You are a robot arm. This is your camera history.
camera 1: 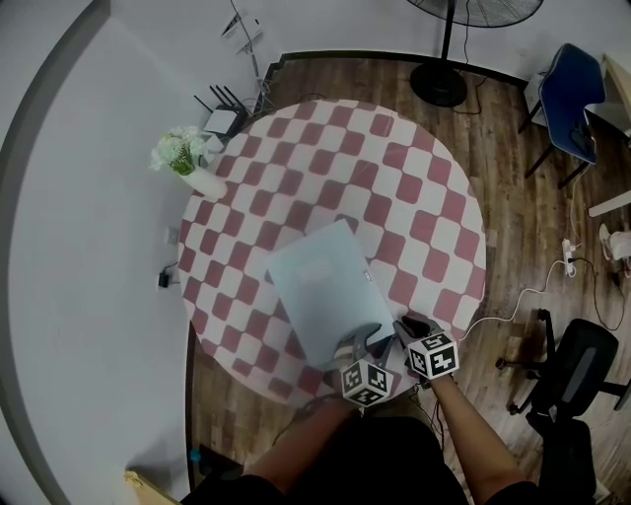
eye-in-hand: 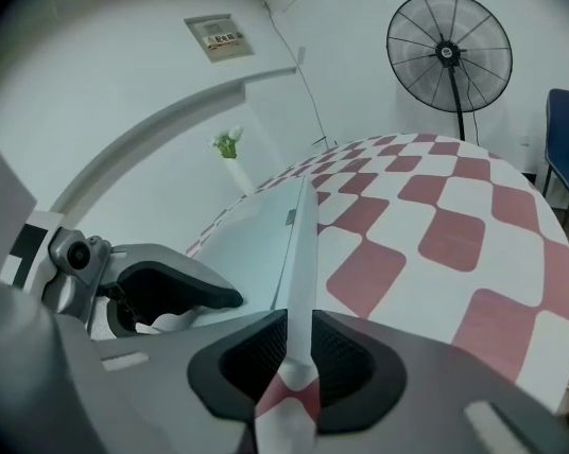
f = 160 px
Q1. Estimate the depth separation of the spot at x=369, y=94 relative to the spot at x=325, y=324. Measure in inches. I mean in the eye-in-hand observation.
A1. About 37.7 inches.

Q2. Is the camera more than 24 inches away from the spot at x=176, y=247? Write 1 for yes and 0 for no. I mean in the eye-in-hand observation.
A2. 1

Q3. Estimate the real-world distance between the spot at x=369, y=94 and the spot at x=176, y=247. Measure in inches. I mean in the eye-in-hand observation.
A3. About 76.7 inches.

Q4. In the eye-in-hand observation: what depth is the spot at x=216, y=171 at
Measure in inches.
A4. About 45.1 inches.

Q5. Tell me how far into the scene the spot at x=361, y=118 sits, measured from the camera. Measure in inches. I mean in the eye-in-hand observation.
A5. About 48.3 inches.

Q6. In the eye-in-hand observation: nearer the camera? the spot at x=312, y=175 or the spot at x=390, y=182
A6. The spot at x=390, y=182.

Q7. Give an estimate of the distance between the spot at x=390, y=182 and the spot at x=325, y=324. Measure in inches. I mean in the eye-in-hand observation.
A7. About 10.9 inches.

